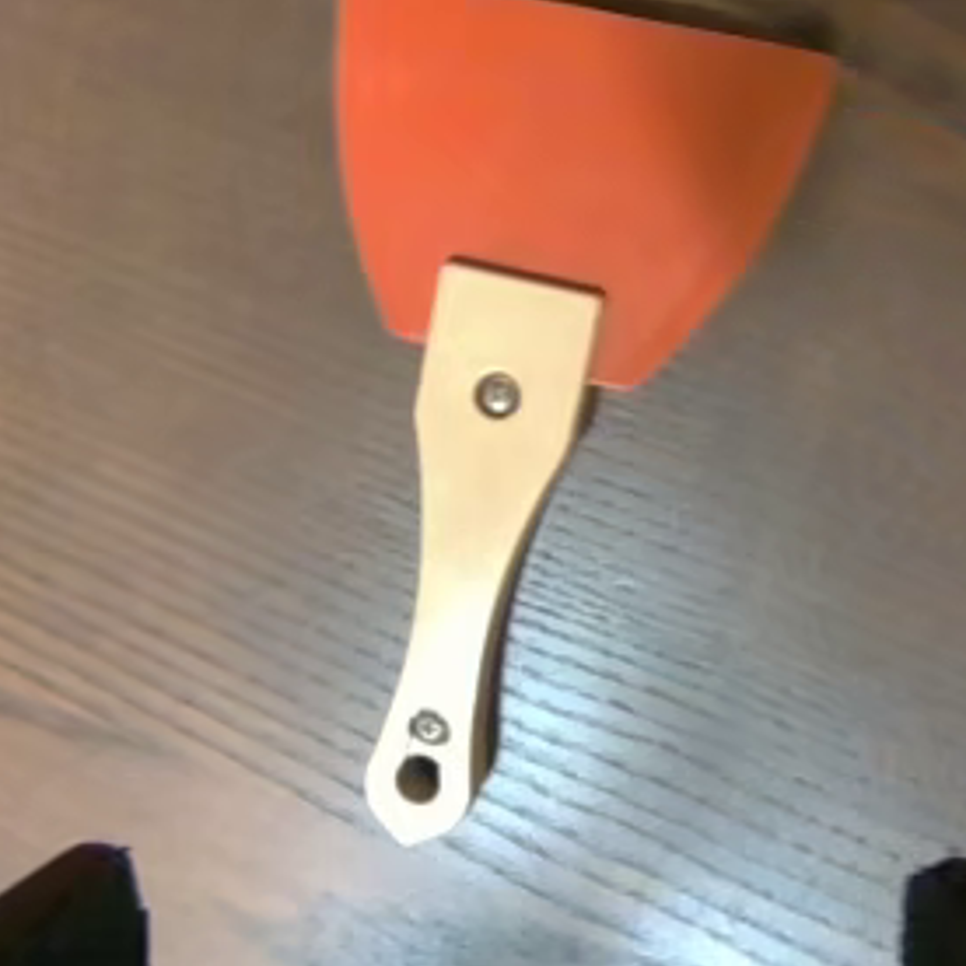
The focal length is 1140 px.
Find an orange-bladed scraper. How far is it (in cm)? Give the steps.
Pixel: (572, 138)
Opposite edges: (436, 834), (591, 8)
Size in pixels = √((591 − 436)² + (834 − 8)²) = 840 px
Real size ≈ 17.7 cm
Distance = focal length × real size / size in pixels = 1140 × 17.7 / 840 = 24.0 cm
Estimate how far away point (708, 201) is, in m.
0.221
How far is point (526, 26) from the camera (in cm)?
22.3
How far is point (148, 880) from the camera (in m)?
0.296
